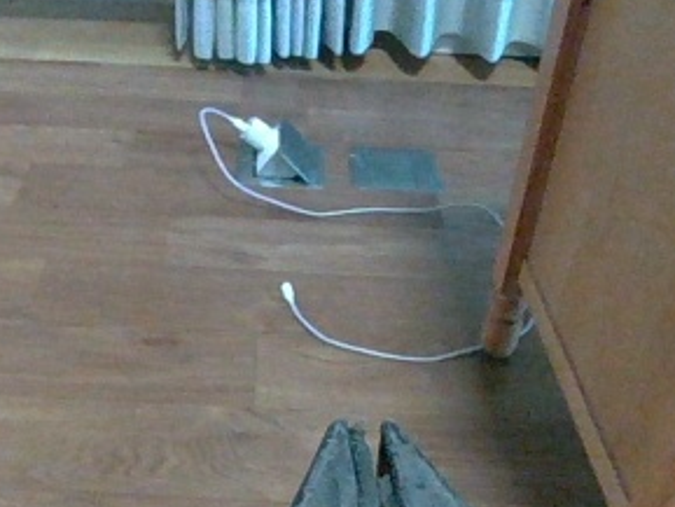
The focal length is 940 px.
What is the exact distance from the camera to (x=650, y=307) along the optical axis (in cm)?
60.3

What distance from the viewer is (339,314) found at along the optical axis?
40.76 inches

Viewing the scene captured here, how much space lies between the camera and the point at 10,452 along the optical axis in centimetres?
81.8

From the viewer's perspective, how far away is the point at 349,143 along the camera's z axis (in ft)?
4.533

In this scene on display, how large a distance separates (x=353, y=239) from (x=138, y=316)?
0.984 feet

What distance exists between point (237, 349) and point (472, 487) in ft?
0.922

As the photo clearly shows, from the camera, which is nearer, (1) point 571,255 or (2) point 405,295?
(1) point 571,255

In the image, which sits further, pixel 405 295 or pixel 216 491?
pixel 405 295

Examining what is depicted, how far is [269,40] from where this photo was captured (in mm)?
1559

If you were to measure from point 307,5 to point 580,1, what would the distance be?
0.852 m

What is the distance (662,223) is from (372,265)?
55.5cm

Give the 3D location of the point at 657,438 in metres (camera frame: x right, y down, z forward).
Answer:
(0.190, 0.111, 0.571)

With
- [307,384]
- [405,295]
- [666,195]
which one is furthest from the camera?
[405,295]

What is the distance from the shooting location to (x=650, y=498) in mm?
572

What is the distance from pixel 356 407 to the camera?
912mm

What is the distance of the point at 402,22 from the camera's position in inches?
63.69

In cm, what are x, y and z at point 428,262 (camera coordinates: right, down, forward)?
(10.8, 1.2, 113.9)

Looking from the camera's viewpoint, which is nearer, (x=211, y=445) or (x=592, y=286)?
(x=592, y=286)

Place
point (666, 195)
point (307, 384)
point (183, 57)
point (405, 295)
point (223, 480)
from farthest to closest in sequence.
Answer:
point (183, 57)
point (405, 295)
point (307, 384)
point (223, 480)
point (666, 195)

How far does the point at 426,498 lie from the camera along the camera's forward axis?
0.084 metres

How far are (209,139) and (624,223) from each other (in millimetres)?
808

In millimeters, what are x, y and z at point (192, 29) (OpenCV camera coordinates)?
(-240, -369, 1532)

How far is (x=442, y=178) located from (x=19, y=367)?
0.655 m
